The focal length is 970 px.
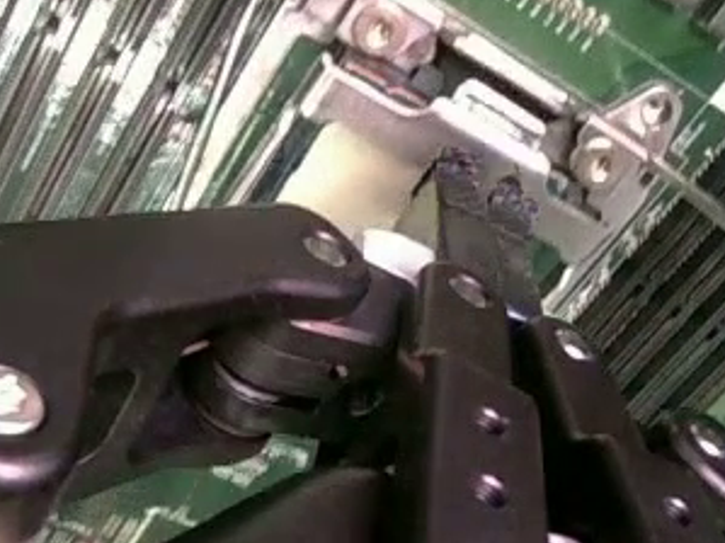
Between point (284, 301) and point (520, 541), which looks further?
point (284, 301)

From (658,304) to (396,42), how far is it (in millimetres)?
77

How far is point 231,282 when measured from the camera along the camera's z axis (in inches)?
3.87

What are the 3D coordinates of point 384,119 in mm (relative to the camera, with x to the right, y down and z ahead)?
(4, -25, 160)

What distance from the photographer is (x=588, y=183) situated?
0.169 m

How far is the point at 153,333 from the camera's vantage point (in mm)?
91

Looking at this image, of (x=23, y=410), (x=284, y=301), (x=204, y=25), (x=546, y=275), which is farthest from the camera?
(x=546, y=275)

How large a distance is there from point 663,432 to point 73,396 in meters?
0.075

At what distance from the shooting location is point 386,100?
6.22 inches

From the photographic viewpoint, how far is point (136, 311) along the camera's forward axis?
88 mm

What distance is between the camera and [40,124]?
0.164 metres

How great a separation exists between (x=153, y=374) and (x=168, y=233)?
15 millimetres

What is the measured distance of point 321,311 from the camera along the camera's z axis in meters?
0.108

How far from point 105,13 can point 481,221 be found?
0.225ft

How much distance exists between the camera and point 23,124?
0.536ft

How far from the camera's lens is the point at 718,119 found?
173 mm

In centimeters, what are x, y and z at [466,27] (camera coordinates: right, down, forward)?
(1.7, -4.0, 15.9)

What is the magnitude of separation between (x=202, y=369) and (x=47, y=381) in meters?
0.035

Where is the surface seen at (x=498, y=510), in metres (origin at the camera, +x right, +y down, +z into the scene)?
(0.011, 0.020, 0.080)

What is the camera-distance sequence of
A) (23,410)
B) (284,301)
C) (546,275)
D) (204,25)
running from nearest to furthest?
(23,410)
(284,301)
(204,25)
(546,275)

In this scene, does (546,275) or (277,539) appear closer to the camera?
(277,539)

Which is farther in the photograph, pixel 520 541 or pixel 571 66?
pixel 571 66

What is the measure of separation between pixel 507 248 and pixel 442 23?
40mm
